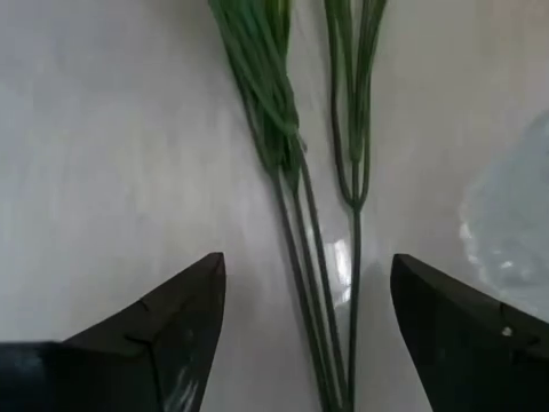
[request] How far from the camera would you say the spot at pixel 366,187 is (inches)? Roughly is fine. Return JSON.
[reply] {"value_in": 5}
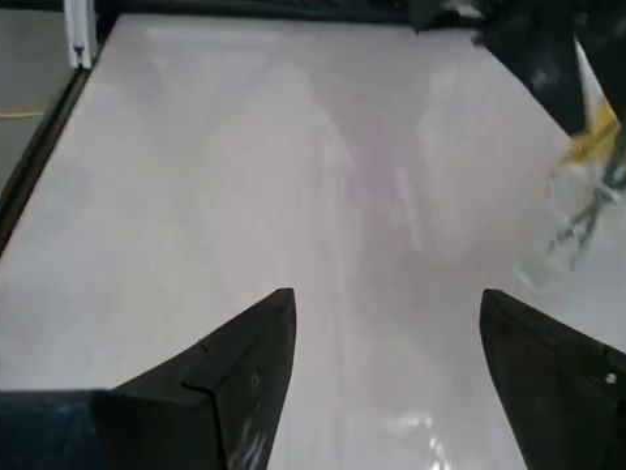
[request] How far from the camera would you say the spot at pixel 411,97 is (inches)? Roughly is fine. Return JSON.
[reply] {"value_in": 17}
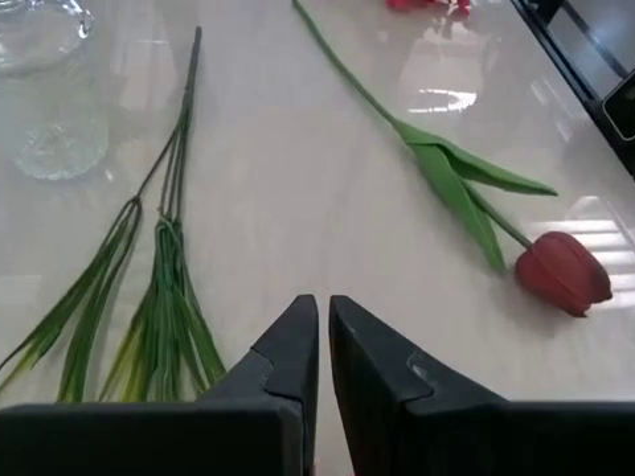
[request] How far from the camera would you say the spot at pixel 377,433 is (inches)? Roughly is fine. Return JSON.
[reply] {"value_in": 3}
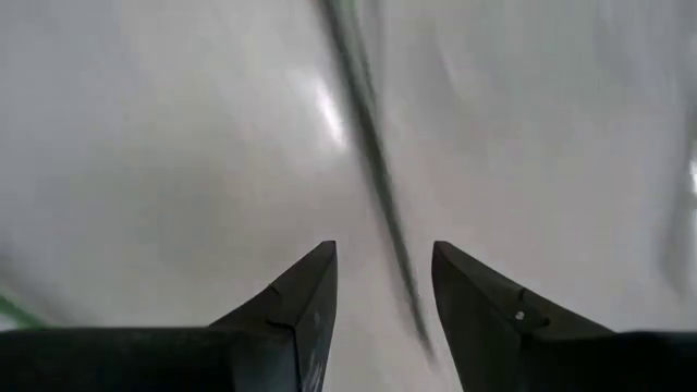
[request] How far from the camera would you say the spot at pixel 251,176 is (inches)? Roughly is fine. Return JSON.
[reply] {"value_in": 5}
